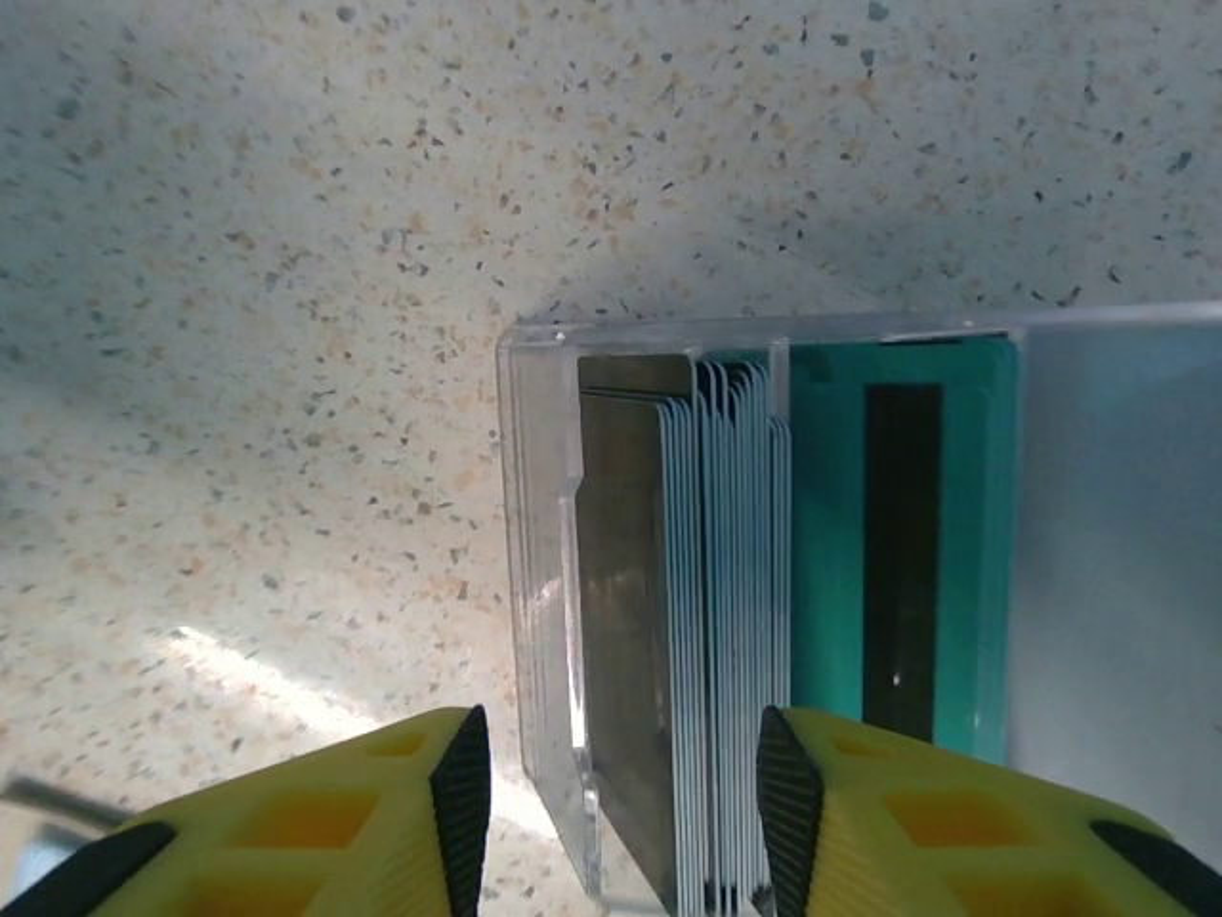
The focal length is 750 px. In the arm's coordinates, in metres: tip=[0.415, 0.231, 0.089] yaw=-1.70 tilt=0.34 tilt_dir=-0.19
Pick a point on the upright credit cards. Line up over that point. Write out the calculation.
Upright credit cards: pixel (724, 633)
Spot straight below the gripper: (615, 575)
Offset right in the picture ≈ 0.015 m
Offset up in the picture ≈ 0.007 m, ignoring height (the point only appears below the landing spot because of the viewpoint)
Picture right, in the arm's axes = (cos(yaw), sin(yaw)) = (cos(-1.70), sin(-1.70)) = (-0.129, -0.992)
Picture up, in the arm's axes = (-sin(yaw), cos(yaw)) = (0.992, -0.129)
Move = offset right × picture right + offset up × picture up = 0.015 × (-0.129, -0.992) + 0.007 × (0.992, -0.129) = (0.005, -0.016) m
New position = tip + move = (0.415, 0.231) + (0.005, -0.016) = (0.420, 0.215) m
Length of the move = √(0.005² + (-0.016)²) = 0.017 m
Lined up to begin with (within 0.02 m)? 0.017 < 0.02, so yes
